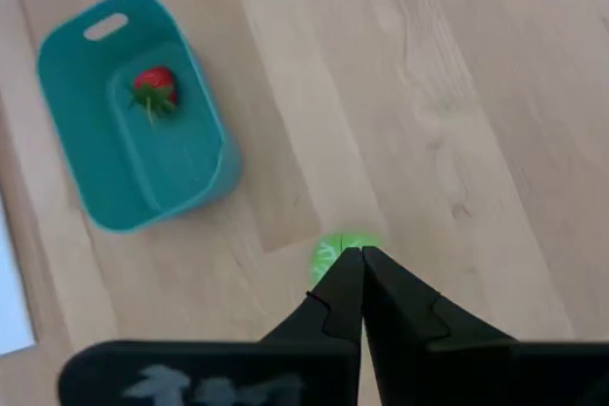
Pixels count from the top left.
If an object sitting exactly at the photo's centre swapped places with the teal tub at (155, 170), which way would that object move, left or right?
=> Left
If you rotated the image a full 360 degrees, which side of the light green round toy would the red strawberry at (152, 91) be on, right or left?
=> Left
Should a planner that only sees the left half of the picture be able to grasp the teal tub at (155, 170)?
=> Yes
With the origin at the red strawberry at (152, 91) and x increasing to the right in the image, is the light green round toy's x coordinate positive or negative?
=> Positive
